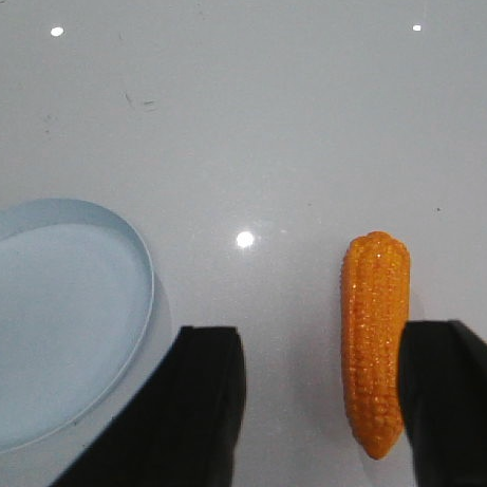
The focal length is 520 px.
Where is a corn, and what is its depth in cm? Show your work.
Position in the image: (374, 276)
Opposite edges: (375, 231), (375, 459)
Size in the image = 459 - 231 = 228 px
Physical size: about 13.6 cm
Distance = focal length * physical size / size in the image = 520 * 13.6 / 228 = 31.0 cm
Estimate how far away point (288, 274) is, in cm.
37.7
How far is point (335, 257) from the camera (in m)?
0.38
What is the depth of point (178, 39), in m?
0.52
